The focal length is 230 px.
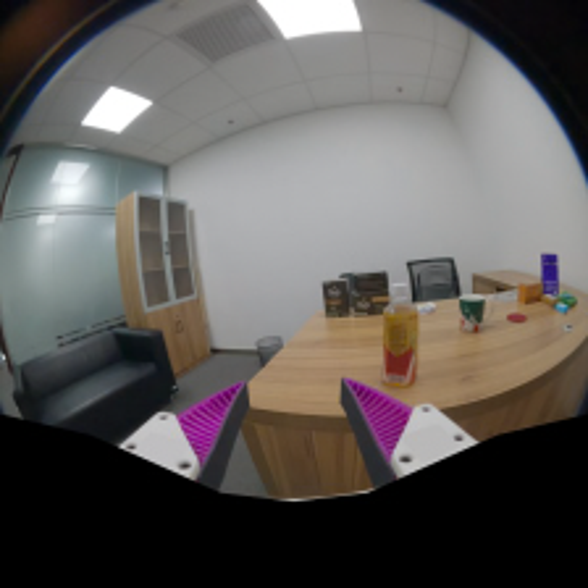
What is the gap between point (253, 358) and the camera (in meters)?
2.350

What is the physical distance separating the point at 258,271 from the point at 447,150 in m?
2.304

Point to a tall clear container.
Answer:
[400,342]

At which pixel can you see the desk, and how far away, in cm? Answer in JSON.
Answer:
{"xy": [473, 381], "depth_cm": 29.3}

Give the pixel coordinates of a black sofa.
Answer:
(93,389)

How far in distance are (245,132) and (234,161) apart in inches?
14.54

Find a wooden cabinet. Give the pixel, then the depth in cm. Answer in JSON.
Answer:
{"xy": [164, 276], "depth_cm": 189.7}

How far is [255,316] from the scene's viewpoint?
2324mm

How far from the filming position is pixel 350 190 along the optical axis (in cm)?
186.4

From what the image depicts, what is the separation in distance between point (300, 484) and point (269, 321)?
1.910 m

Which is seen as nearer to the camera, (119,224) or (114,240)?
(119,224)

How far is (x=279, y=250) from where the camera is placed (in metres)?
2.136

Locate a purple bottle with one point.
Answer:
(549, 274)

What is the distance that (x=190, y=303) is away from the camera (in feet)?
7.356

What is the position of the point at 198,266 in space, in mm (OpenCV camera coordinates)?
(-1090, -295, 2402)

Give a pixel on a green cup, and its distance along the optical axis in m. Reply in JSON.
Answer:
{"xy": [473, 313], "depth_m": 0.489}

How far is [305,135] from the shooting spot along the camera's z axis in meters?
1.855

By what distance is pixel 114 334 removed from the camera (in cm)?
143.5

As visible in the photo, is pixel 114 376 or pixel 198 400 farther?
pixel 198 400

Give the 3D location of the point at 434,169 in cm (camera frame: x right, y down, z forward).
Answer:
(129.2, -114.7, 159.8)

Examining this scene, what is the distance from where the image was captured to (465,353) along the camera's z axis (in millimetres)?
406

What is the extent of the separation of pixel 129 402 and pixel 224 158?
2439 millimetres

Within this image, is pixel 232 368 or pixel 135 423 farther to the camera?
pixel 232 368
